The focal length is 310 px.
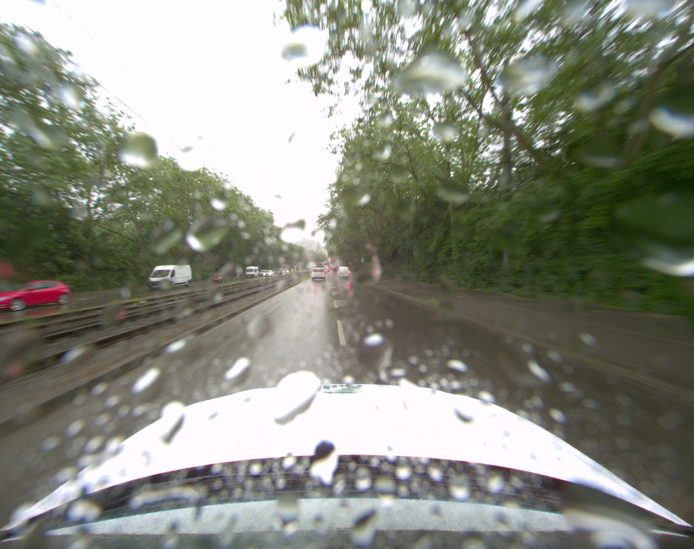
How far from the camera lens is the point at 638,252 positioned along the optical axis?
9482mm

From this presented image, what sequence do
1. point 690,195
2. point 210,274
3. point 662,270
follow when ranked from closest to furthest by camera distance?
1. point 690,195
2. point 662,270
3. point 210,274

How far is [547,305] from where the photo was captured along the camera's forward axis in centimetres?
1017

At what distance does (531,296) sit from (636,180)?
211 inches

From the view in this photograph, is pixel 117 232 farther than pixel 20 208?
Yes

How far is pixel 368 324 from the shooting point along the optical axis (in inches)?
330

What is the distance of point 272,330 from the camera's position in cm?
766

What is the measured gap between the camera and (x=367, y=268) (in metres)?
66.4

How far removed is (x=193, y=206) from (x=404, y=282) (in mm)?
37130

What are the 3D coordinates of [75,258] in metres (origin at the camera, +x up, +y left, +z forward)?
(1.38, 23.18, 25.13)

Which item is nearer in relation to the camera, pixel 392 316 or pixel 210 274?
pixel 392 316

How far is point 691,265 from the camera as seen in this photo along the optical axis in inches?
288

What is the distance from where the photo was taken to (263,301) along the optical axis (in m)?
14.5

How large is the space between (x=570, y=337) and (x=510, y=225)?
8.71 m

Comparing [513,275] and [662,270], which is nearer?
[662,270]

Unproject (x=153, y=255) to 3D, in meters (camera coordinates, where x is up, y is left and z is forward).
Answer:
(2.48, 25.50, 39.24)

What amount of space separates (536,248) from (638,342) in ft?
27.9

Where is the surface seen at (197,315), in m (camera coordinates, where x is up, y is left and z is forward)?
(-1.33, 4.92, 9.88)

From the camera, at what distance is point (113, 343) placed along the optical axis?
6.08 meters

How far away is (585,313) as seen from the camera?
8.56 meters

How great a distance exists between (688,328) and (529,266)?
6481mm

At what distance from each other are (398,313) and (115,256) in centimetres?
3246

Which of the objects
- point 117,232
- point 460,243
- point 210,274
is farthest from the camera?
point 210,274
